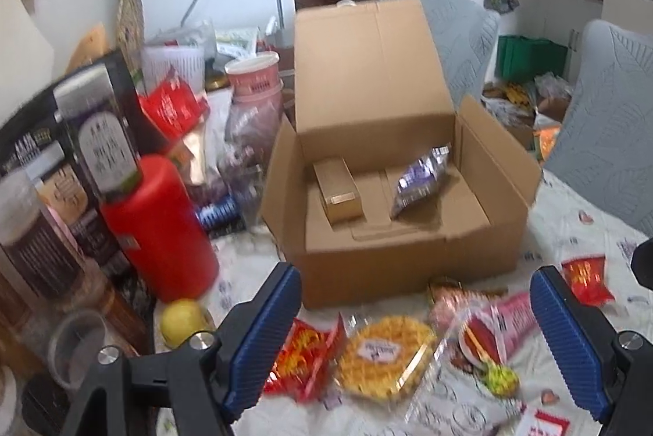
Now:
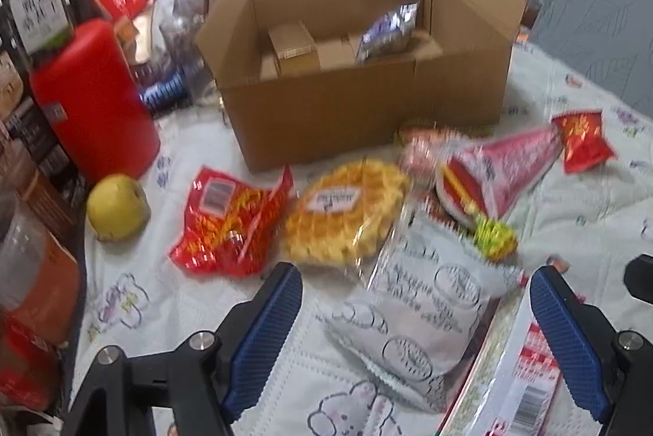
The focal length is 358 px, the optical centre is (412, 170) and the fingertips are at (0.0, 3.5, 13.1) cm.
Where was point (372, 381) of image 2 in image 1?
out of view
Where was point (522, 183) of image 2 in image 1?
[529, 329]
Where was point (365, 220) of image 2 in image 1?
[403, 371]
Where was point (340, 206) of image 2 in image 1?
[384, 357]
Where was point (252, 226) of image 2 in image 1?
[315, 366]
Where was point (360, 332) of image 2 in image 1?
out of view
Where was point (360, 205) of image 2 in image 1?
[400, 359]
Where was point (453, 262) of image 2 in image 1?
[467, 401]
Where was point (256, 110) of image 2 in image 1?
[313, 268]
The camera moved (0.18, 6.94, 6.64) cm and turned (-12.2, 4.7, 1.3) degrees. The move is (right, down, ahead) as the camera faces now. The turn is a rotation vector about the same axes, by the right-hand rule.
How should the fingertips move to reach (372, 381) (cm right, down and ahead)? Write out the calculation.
In image 1: out of view, so can't triangulate
Depth by eye ≈ 17.7 cm
Right of the camera ≈ -2.3 cm
Down from the camera ≈ 12.0 cm
Offset = (right, down, depth) - fingertips = (-2.3, 12.0, 17.7) - (0.0, 3.5, 13.1) = (-2.3, 8.5, 4.6) cm
Would closing now pinch that exact spot? no
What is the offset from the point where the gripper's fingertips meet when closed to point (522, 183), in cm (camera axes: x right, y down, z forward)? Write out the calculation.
In image 1: (529, 329)
Lens distortion: too large to triangulate
Depth by eye ≈ 26.7 cm
Right of the camera ≈ 8.5 cm
Down from the camera ≈ 0.9 cm
Offset = (right, down, depth) - fingertips = (8.5, 0.9, 26.7) - (0.0, 3.5, 13.1) = (8.5, -2.6, 13.6) cm
Would closing now pinch that exact spot? no
